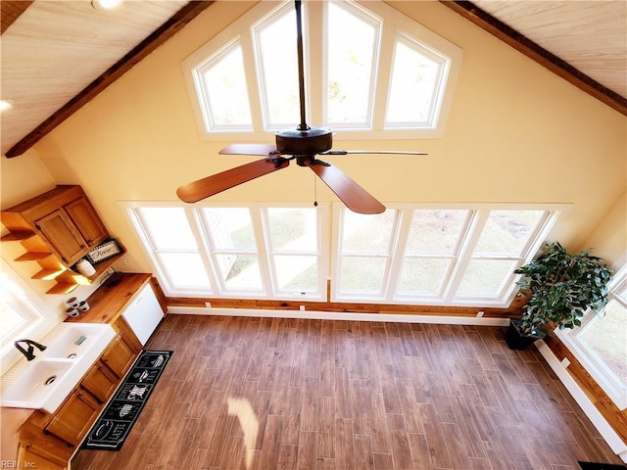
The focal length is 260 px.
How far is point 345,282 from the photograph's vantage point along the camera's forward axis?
4297 mm

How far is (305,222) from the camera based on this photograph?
373 cm

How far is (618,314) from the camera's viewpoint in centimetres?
303

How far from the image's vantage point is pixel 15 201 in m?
2.91

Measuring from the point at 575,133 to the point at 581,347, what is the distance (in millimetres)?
2614

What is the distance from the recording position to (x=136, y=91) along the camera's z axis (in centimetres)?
271

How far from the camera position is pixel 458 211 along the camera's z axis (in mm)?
3473

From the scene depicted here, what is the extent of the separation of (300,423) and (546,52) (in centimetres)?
441

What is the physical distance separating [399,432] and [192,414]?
8.30ft

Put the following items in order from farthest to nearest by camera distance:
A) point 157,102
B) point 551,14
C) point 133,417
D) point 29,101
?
point 133,417 > point 157,102 > point 29,101 > point 551,14

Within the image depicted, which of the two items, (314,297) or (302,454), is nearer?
(302,454)

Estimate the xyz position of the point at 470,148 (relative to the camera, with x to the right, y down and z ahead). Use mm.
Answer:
(1694, -934, 2852)

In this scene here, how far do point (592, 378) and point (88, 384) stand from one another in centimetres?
596

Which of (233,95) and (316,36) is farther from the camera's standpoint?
(233,95)

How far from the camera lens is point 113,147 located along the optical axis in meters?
3.07

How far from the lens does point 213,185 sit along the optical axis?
1298mm

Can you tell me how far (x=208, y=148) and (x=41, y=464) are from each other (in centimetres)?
358

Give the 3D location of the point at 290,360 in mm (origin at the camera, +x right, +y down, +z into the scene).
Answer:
(-337, 1845, 3879)

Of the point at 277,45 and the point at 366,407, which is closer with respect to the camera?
the point at 277,45

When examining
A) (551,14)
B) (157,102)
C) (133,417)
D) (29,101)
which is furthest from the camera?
(133,417)

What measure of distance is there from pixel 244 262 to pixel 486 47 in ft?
13.4

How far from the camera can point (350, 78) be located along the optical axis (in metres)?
2.68

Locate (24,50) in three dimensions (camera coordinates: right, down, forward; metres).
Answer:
(-1.81, -1.16, 1.66)
